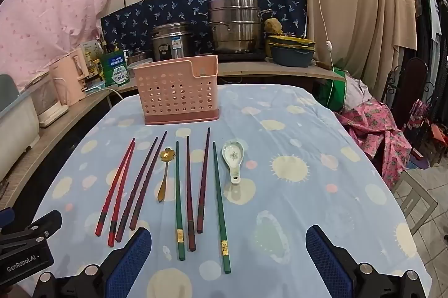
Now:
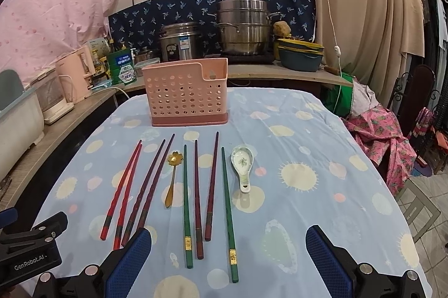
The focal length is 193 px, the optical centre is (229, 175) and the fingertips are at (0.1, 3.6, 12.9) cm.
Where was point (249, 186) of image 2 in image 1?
[239, 177]
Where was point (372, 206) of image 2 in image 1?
[366, 196]
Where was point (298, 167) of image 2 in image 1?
[289, 159]
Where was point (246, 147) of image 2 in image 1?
[237, 141]
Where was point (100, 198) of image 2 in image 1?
[94, 196]
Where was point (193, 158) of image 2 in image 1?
[185, 154]
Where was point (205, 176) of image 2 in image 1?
[196, 170]
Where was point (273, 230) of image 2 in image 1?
[265, 220]
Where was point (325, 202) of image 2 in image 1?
[317, 193]
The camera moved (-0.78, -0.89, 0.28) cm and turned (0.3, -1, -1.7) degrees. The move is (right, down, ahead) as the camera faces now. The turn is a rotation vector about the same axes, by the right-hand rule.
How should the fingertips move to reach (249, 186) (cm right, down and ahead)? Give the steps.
Match in image 1: (239, 177)
Lens distortion: small
With the camera's turn undone = (239, 177) rotated by (-0.3, 1, 1.7) degrees = (242, 178)
Shift in y = 178 − 186 = -8 px, too small to triangulate
Depth ≈ 28.5 cm
Right of the camera = (x − centre x) × depth ÷ focal length = (249 − 229) × 28.5 ÷ 193 = 3.0 cm
Down from the camera = (y − centre y) × depth ÷ focal length = (186 − 175) × 28.5 ÷ 193 = 1.6 cm
From the fingertips = (right, down, depth) − fingertips = (3.0, 1.6, 28.5) − (0.1, 3.6, 12.9) = (2.9, -2.0, 15.6) cm
Would the fingertips close on that exact spot? no
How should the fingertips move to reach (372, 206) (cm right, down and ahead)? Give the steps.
Match in image 1: (366, 196)
Lens distortion: too large to triangulate
Depth ≈ 24.4 cm
Right of the camera ≈ 23.1 cm
Down from the camera ≈ 4.9 cm
From the fingertips = (right, down, depth) − fingertips = (23.1, 4.9, 24.4) − (0.1, 3.6, 12.9) = (23.0, 1.3, 11.5) cm
Would the fingertips close on that exact spot? no
